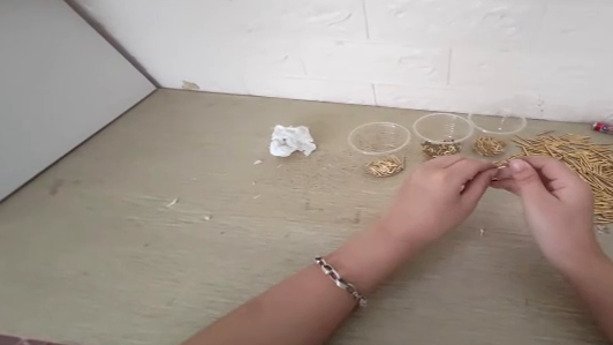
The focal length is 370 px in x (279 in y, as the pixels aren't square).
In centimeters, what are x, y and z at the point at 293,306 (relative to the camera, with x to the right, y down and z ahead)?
(-0.5, 11.9, 27.9)

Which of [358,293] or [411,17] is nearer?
[358,293]

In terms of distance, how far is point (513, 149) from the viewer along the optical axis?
16.14 inches

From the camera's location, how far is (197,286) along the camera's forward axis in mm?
378

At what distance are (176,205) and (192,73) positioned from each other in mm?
297

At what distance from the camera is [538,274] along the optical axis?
295 millimetres

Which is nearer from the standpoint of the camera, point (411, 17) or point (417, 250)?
point (417, 250)

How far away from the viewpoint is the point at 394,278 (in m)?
0.33

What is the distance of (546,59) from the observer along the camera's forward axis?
365mm

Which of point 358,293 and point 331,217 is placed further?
point 331,217

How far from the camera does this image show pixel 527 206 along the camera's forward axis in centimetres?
25.3

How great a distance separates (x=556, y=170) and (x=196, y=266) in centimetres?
34.0

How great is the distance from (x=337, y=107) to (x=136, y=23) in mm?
299

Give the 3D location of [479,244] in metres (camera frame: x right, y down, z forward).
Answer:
(0.162, 0.093, 0.330)

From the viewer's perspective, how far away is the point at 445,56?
1.372ft

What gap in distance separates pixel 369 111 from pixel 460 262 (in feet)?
1.02

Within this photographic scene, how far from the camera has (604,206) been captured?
1.055 ft

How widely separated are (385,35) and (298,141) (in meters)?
0.20

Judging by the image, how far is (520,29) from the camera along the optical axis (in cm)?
34.3

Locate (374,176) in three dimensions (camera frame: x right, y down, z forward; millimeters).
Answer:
(78, 7, 426)

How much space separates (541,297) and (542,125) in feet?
0.99
